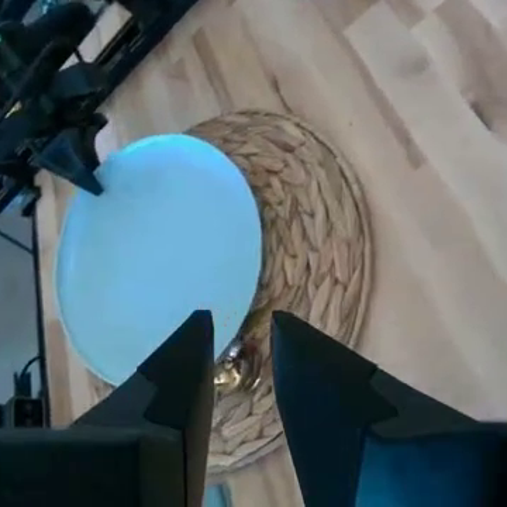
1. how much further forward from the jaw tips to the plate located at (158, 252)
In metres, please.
0.380 metres forward.
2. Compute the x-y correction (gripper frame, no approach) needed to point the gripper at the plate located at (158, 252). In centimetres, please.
You'd move 5.7 centimetres left and 12.1 centimetres down.
